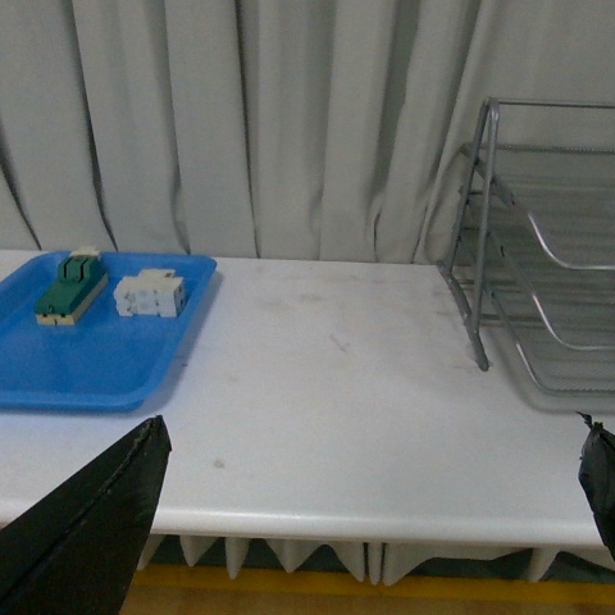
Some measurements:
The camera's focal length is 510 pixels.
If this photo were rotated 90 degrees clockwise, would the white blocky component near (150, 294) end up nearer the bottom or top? top
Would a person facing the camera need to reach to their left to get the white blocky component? no
